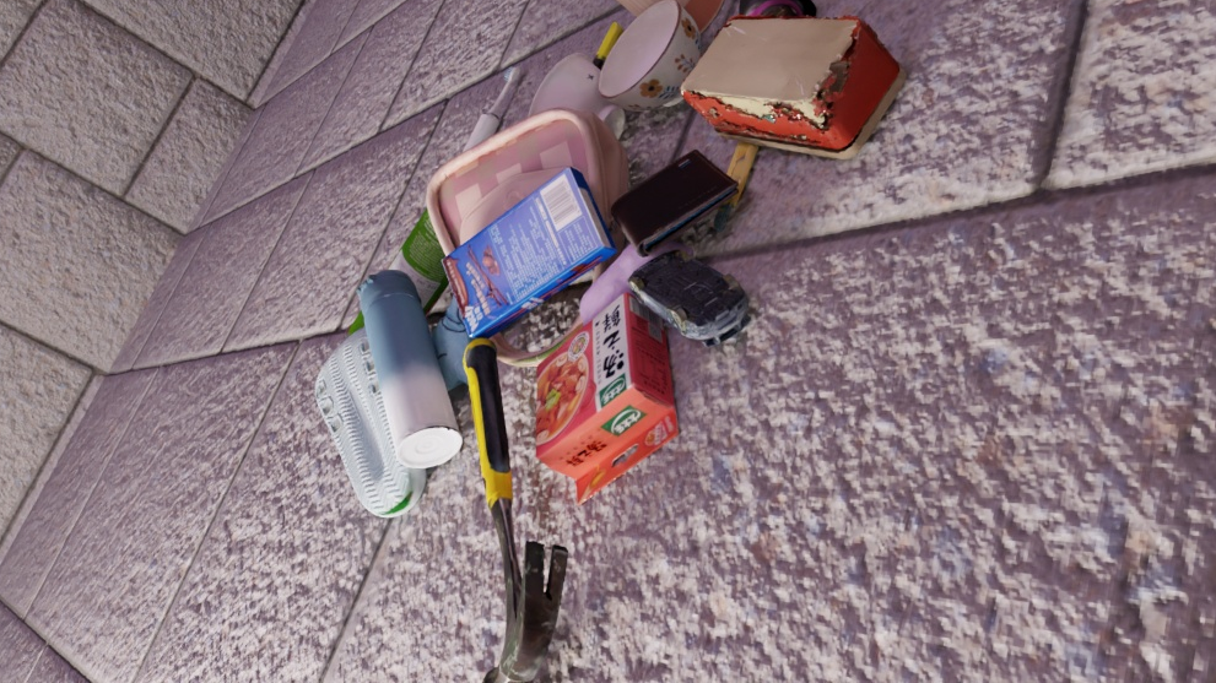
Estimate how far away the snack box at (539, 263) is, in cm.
99.5
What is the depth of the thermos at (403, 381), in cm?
112.1
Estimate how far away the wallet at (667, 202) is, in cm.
93.8
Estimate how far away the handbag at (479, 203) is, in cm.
104.8
